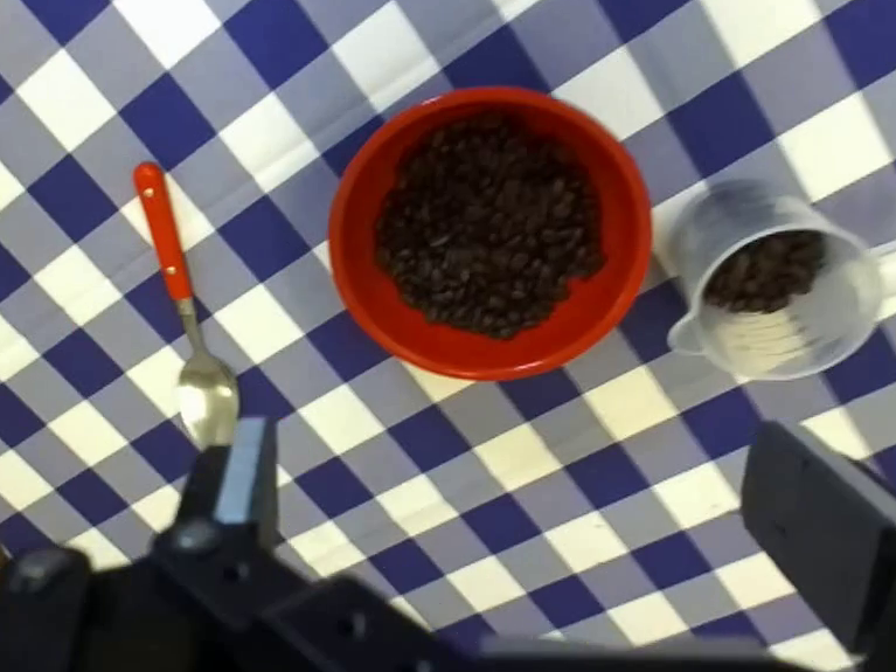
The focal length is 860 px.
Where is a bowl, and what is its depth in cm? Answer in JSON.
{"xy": [446, 350], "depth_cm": 47.8}
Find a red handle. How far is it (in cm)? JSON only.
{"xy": [151, 186], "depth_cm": 49.2}
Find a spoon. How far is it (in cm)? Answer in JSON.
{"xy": [208, 379], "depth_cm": 55.9}
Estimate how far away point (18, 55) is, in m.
0.473
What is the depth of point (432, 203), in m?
0.471
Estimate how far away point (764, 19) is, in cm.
41.4
